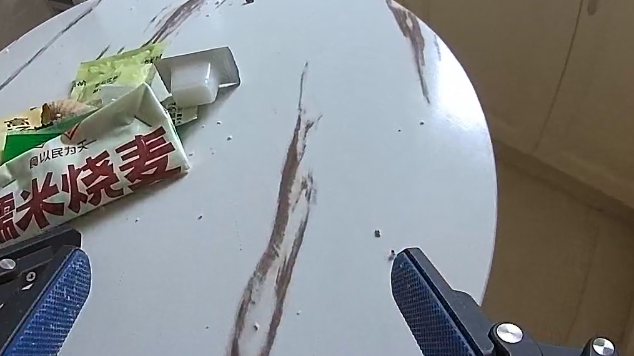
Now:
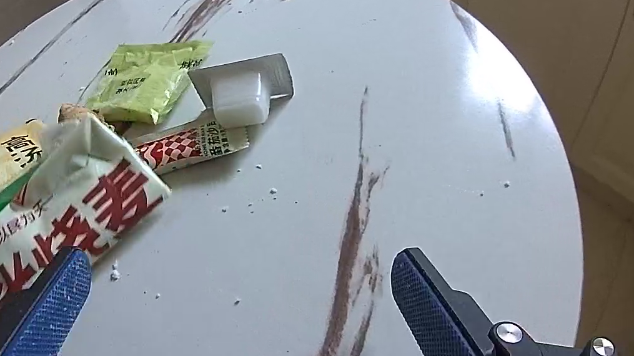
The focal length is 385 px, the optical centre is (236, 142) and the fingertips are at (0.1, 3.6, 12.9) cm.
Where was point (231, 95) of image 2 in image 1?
[186, 79]
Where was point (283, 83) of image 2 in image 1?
[230, 73]
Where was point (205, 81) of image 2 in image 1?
[167, 69]
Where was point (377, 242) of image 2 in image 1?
[312, 167]
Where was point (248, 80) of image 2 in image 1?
[200, 67]
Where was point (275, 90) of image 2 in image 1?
[223, 78]
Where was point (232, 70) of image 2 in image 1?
[187, 60]
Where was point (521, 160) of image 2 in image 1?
[440, 123]
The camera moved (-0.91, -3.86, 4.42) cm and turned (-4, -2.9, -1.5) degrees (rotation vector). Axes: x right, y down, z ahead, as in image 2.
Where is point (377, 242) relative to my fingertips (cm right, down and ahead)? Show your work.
In image 1: (312, 167)
Lens distortion: small
Without the rotation = (312, 167) rotated by (4, 2.9, 1.5) degrees = (332, 142)
Shift in y = 142 - 242 = -100 px
Pixels from centre = 142 - 142 = 0 px
Depth = (focal length × move down - pixels from centre × move ahead) / shift = (385 × (-3.86) - 0 × 4.42) / (-100) = (-1486.1 - 0) / (-100) = -1486.1 / (-100) = 14.9 cm
Right of the camera ≈ 5.9 cm
Down from the camera ≈ 4.2 cm
Offset = (right, down, depth) - fingertips = (5.9, 4.2, 14.9) - (0.1, 3.6, 12.9) = (5.8, 0.6, 2.0) cm
If I closed now, would that point be between the fingertips? no
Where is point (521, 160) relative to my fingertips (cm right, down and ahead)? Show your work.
In image 1: (440, 123)
Lens distortion: too large to triangulate
Depth ≈ 14.1 cm
Right of the camera ≈ 13.0 cm
Down from the camera ≈ 0.8 cm
Offset = (right, down, depth) - fingertips = (13.0, 0.8, 14.1) - (0.1, 3.6, 12.9) = (12.9, -2.8, 1.2) cm
If I closed now, would that point be between the fingertips? no
